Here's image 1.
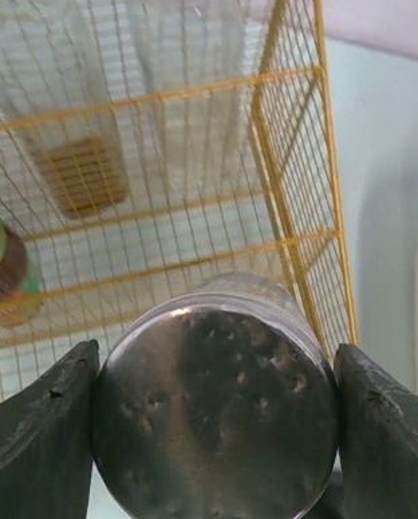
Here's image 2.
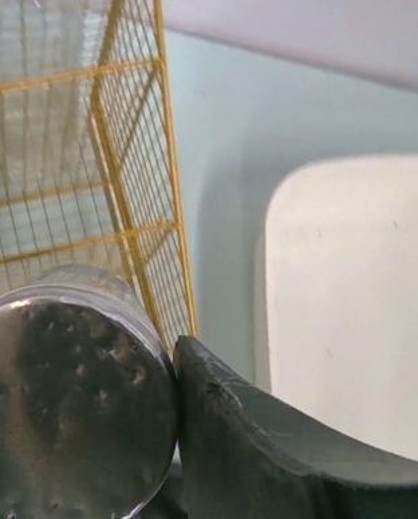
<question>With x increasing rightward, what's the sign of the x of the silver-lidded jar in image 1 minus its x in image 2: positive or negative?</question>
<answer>positive</answer>
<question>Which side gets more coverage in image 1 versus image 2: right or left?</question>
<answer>left</answer>
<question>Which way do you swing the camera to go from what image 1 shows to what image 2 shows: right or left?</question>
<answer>right</answer>
